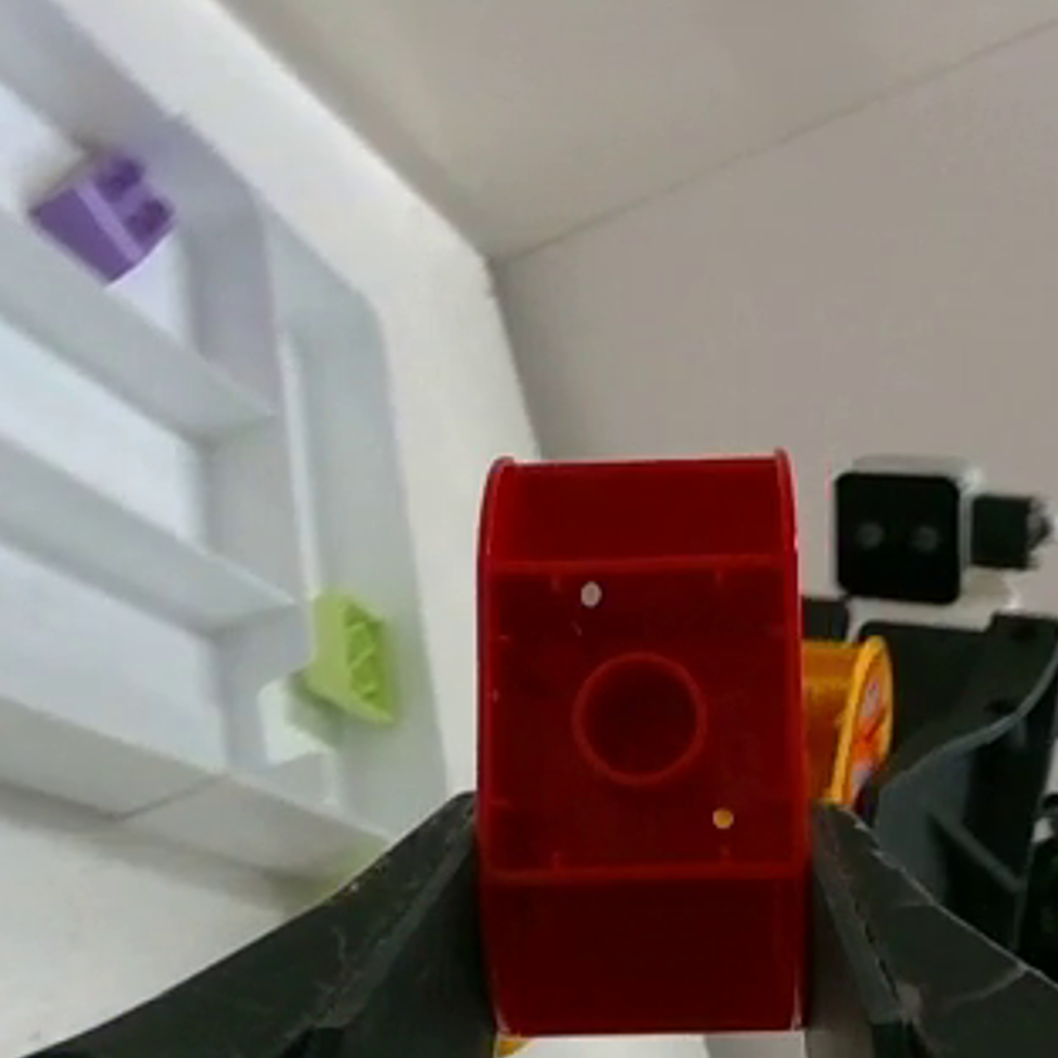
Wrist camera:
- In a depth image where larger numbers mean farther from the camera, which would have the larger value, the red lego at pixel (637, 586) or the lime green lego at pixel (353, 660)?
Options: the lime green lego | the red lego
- the lime green lego
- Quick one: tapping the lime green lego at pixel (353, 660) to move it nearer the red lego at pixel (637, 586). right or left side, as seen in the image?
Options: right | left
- left
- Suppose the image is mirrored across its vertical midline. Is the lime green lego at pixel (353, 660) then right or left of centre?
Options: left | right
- right
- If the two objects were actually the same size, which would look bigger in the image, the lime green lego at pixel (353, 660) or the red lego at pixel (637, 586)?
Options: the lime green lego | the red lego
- the red lego
